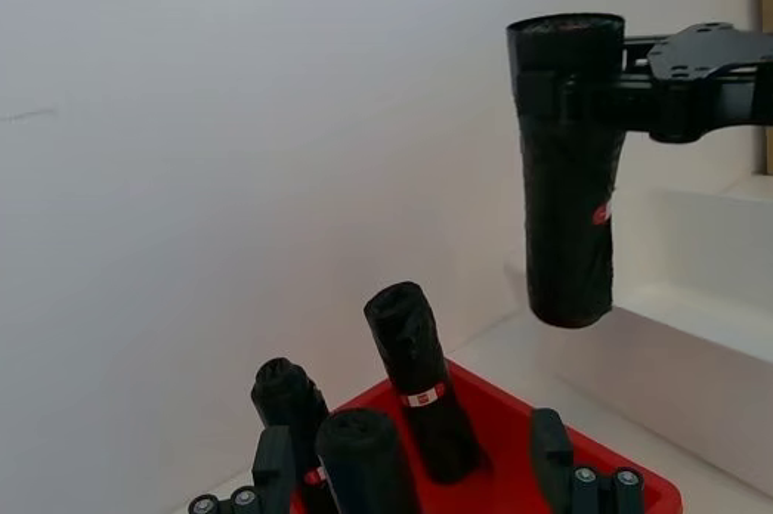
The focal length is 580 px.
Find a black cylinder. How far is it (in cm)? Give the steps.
Location: (359, 446)
Edge pixels: (336, 499), (410, 474)
Span in pixels = √((410 − 336)² + (499 − 474)²) = 78 px
True span ≈ 3.8 cm
Depth = focal length × true span / span in pixels = 580 × 3.8 / 78 = 28.3 cm
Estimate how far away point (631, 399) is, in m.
0.44
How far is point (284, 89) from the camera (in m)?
0.50
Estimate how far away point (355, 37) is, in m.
0.52
